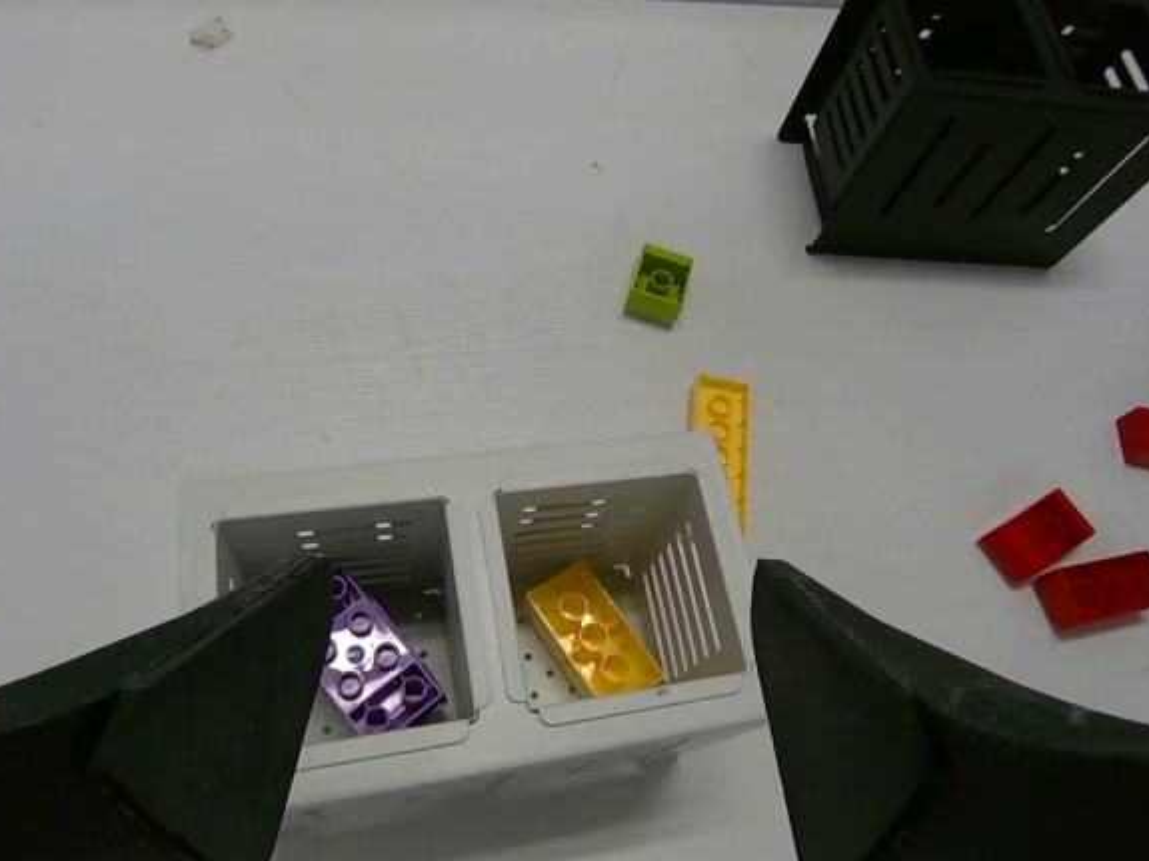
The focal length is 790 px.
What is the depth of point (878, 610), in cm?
42.1
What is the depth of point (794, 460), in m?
0.450
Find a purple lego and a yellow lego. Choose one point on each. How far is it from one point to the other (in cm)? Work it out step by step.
Purple lego: pixel (378, 684), depth ≈ 27.9 cm
Yellow lego: pixel (578, 624), depth ≈ 34.9 cm
Difference in the image plane ≈ 7.3 cm
Depth difference = 34.9 - 27.9 = 7.0 cm
Straight-line distance = √(difference in the image plane² + depth difference²) = √(7.3² + 7.0²) = 10.1 cm
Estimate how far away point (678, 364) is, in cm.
46.3
